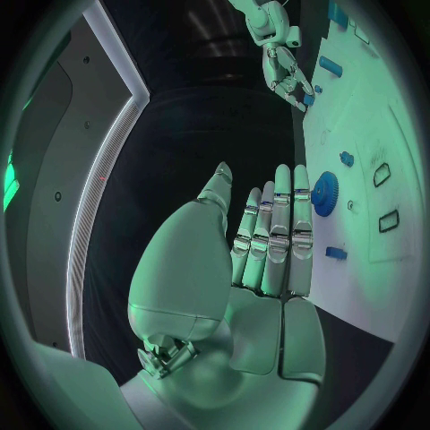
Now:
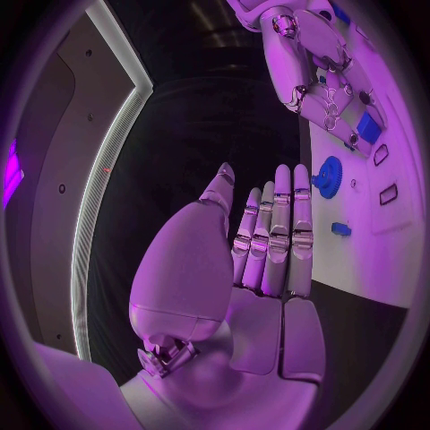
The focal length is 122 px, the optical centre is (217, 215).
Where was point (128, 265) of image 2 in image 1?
[123, 275]
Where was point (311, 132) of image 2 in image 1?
[306, 142]
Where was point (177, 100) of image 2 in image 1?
[173, 110]
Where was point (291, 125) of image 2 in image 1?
[286, 136]
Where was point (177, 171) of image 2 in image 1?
[172, 182]
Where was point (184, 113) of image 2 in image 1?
[179, 123]
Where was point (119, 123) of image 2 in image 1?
[116, 131]
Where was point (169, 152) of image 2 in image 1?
[164, 162]
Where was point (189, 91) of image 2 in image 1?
[185, 101]
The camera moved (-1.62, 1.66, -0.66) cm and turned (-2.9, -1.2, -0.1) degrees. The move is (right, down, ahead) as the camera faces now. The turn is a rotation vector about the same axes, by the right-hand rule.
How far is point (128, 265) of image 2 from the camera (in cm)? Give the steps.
In image 1: (123, 275)
Lens distortion: too large to triangulate
Depth by eye: about 68.7 cm
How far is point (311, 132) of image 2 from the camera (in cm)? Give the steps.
In image 1: (306, 142)
Lens distortion: too large to triangulate
Depth by eye: about 24.4 cm
